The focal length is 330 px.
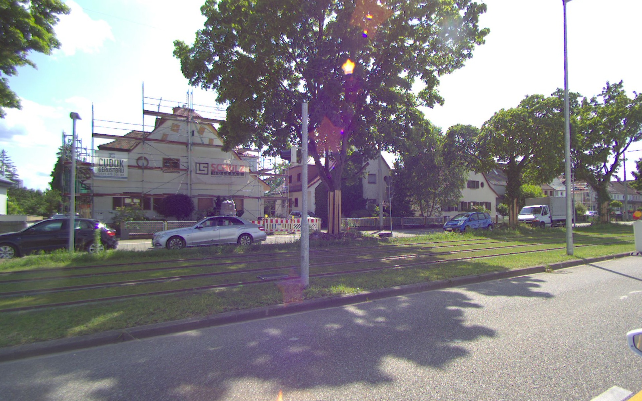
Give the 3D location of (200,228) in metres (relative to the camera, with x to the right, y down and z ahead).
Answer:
(-5.18, 1.01, 13.84)

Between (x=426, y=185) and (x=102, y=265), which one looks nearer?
(x=102, y=265)

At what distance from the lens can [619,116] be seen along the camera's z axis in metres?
32.4

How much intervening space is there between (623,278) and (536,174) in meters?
23.1

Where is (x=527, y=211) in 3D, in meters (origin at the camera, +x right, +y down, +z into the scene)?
(17.30, 0.69, 27.93)

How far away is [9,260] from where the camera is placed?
31.3 feet

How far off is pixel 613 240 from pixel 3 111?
24.8 meters

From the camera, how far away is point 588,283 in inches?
266

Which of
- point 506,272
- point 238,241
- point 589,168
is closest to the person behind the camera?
point 506,272

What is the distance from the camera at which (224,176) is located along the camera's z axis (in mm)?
27041

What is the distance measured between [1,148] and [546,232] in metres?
99.4

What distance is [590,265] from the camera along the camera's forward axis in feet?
29.9

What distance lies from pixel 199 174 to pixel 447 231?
18.8 m

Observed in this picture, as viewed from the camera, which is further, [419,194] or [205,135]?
[419,194]

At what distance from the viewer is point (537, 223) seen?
89.9 feet

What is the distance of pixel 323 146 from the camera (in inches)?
760

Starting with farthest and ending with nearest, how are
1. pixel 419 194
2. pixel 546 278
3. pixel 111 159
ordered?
pixel 419 194
pixel 111 159
pixel 546 278

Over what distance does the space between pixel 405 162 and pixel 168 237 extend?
81.9 feet

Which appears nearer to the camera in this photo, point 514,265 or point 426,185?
point 514,265

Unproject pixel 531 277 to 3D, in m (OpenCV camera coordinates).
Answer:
(4.80, 1.65, 7.58)

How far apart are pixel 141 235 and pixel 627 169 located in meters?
57.4

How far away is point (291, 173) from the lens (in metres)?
36.4

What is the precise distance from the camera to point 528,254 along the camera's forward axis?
10.3 meters
